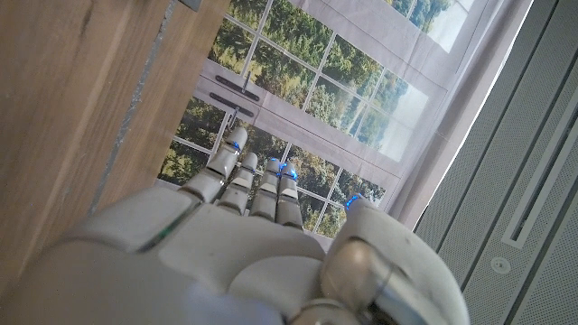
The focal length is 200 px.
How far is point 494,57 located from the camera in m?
0.703

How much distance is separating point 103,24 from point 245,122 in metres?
0.392

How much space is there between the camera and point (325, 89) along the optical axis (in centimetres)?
61.7

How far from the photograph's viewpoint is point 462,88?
28.00 inches

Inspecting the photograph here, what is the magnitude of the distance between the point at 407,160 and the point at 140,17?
77.6cm

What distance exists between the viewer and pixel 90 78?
0.657 ft

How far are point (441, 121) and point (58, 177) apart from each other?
0.940 m

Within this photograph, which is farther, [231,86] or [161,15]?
[231,86]

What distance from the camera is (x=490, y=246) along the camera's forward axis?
1050 mm

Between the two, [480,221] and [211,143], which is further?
[480,221]

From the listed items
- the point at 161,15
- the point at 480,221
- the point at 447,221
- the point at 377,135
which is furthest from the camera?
the point at 447,221

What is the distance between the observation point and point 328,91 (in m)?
0.619

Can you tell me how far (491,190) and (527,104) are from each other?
1.602ft

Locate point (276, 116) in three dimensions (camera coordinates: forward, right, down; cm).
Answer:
(59.6, -4.6, -14.6)

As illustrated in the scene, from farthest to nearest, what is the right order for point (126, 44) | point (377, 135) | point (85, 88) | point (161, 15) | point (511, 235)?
1. point (511, 235)
2. point (377, 135)
3. point (161, 15)
4. point (126, 44)
5. point (85, 88)

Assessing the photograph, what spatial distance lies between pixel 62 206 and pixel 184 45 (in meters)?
0.293

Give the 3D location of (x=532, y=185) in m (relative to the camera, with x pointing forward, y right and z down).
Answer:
(1.009, 1.198, 0.073)

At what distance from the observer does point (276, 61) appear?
57.2cm

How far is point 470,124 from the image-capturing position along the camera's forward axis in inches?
28.15

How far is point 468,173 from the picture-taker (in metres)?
1.239

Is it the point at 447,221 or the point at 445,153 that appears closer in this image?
the point at 445,153

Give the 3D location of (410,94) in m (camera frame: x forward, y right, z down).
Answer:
(0.678, 0.396, -0.234)

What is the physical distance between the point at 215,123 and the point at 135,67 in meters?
0.301
